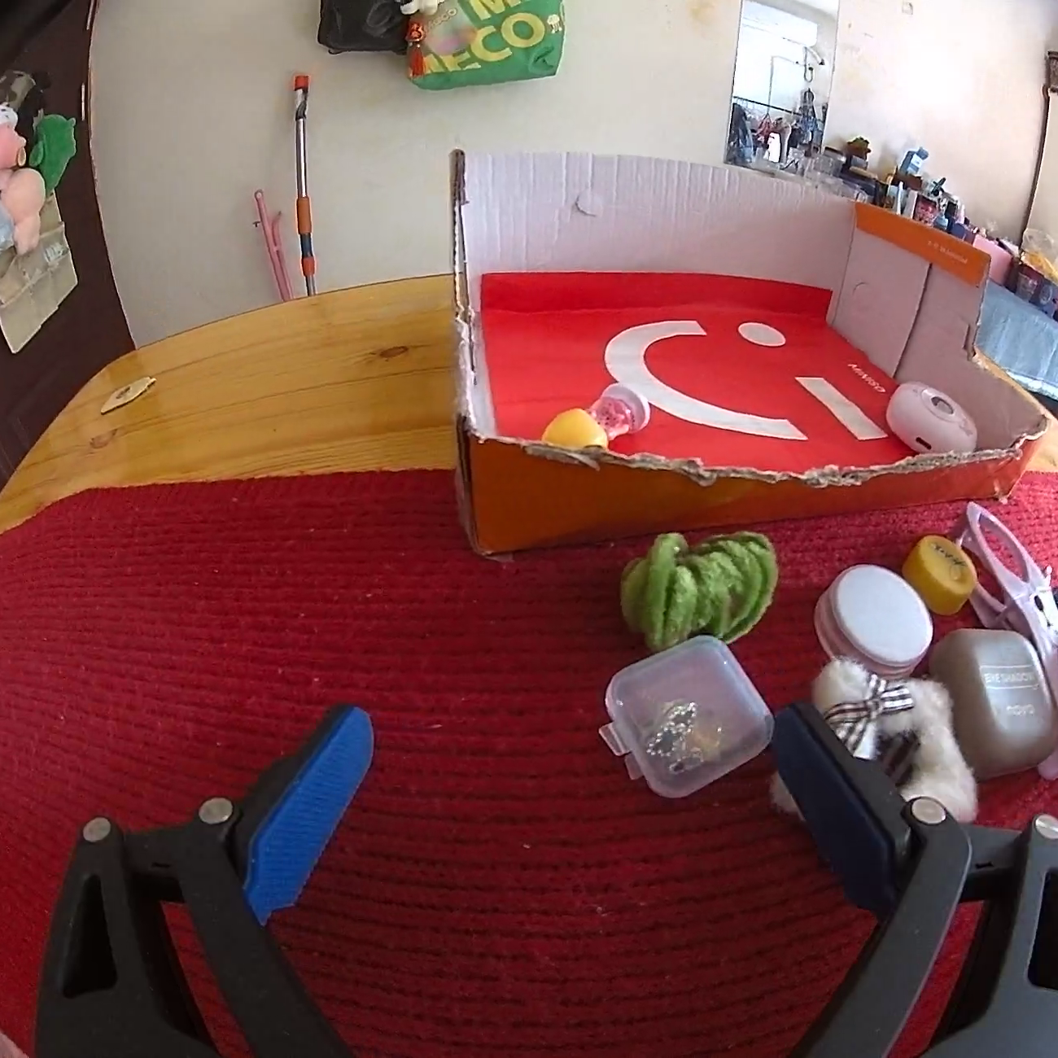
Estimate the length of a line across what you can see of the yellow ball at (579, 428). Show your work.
True size ≈ 1.9 cm
Edge pixels: (545, 428), (602, 428)
Apparent size = 602 - 545 = 57 px
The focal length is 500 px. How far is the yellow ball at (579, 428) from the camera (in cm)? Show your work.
Distance = focal length × true size / apparent size = 500 × 1.9 / 57 = 16.7 cm
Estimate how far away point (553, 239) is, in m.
0.251
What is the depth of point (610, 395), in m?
0.180
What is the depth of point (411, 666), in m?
0.125
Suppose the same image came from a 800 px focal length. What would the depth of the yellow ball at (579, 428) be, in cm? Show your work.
Distance = focal length × true size / apparent size = 800 × 1.9 / 57 = 26.7 cm
